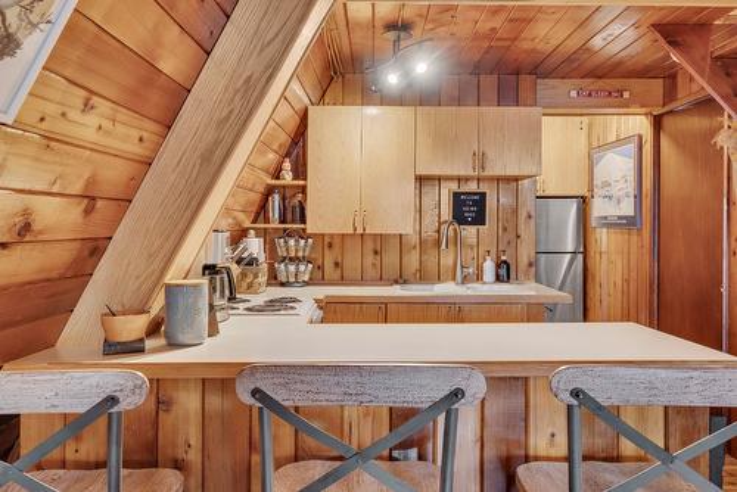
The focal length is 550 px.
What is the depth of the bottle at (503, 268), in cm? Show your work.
Endpoints: (503, 250), (503, 282)
Physical size: about 23.4 cm
Apparent size = 282 - 250 = 32 px
Depth = focal length * physical size / apparent size = 550 * 23.4 / 32 = 402.2 cm
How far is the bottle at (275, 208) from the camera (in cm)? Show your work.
Endpoints: (274, 189), (275, 224)
Physical size: about 25.0 cm
Apparent size = sqrt((275 - 274)^2 + (224 - 189)^2) = 35 px
Depth = focal length * physical size / apparent size = 550 * 25.0 / 35 = 392.9 cm
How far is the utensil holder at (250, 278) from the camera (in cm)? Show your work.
Endpoints: (235, 278), (267, 278)
Physical size: about 19.2 cm
Apparent size = 267 - 235 = 32 px
Depth = focal length * physical size / apparent size = 550 * 19.2 / 32 = 330.0 cm
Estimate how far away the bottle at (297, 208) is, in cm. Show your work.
Endpoints: (296, 192), (298, 224)
Physical size: about 22.5 cm
Apparent size = sqrt((298 - 296)^2 + (224 - 192)^2) = 32 px
Depth = focal length * physical size / apparent size = 550 * 22.5 / 32 = 386.7 cm
